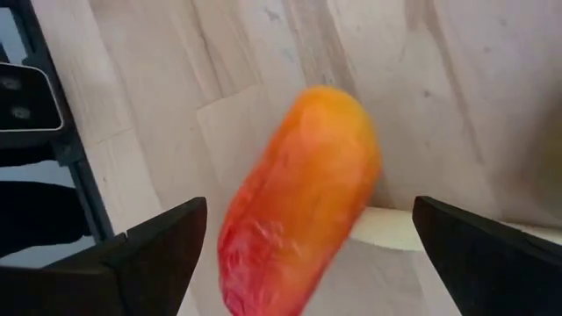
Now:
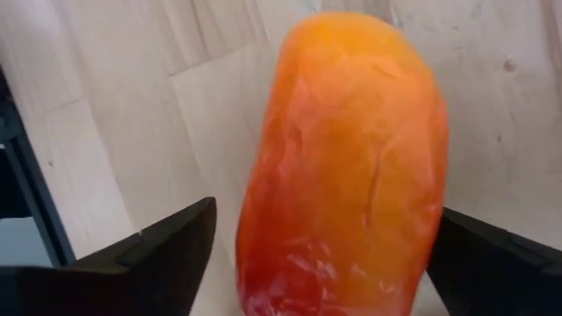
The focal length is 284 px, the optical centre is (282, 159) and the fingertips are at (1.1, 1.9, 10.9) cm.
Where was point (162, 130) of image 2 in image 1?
[190, 149]
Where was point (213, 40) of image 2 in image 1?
[226, 84]
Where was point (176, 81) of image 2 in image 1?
[199, 113]
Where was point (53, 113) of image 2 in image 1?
[107, 141]
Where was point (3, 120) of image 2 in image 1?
[69, 148]
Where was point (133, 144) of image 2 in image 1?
[168, 161]
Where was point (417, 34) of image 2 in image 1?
[365, 74]
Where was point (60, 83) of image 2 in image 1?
[113, 119]
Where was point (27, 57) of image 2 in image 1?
[90, 101]
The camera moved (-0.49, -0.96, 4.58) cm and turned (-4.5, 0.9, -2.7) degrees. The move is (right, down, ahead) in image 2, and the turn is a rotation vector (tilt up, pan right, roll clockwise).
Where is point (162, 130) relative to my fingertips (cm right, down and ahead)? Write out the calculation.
Match in image 1: (190, 149)
Lens distortion: small
With the camera's turn undone = (190, 149) rotated by (4.5, -0.9, 2.7) degrees = (186, 122)
Disparity in x = 186 - 162 = 24 px
Pixels from centre = 186 - 282 = -96 px
Depth = (focal length × move right - pixels from centre × move ahead) / disparity = (284 × (-0.49) - (-96) × 4.58) / 24 = (-139.16 - (-439.68)) / 24 = 300.52 / 24 = 12.5 cm
Right of the camera = (x - centre x) × depth / focal length = (162 - 282) × 12.5 / 284 = -5.3 cm
Down from the camera = (y - centre y) × depth / focal length = (130 - 159) × 12.5 / 284 = -1.3 cm
From the fingertips = (right, down, depth) - fingertips = (-5.3, -1.3, 12.5) - (1.1, 1.9, 10.9) = (-6.4, -3.2, 1.6) cm
Between the fingers? no
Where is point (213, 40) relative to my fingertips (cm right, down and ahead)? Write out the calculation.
Match in image 1: (226, 84)
Lens distortion: small
With the camera's turn undone = (226, 84) rotated by (4.5, -0.9, 2.7) degrees = (224, 57)
Disparity in y = 57 - 40 = 17 px
Pixels from centre = 57 - 159 = -102 px
Depth = (focal length × move down - pixels from centre × move ahead) / disparity = (284 × (-0.96) - (-102) × 4.58) / 17 = (-272.64 - (-467.16)) / 17 = 194.52 / 17 = 11.4 cm
Right of the camera = (x - centre x) × depth / focal length = (213 - 282) × 11.4 / 284 = -2.8 cm
Down from the camera = (y - centre y) × depth / focal length = (40 - 159) × 11.4 / 284 = -4.8 cm
From the fingertips = (right, down, depth) - fingertips = (-2.8, -4.8, 11.4) - (1.1, 1.9, 10.9) = (-3.9, -6.7, 0.5) cm
Between the fingers? no
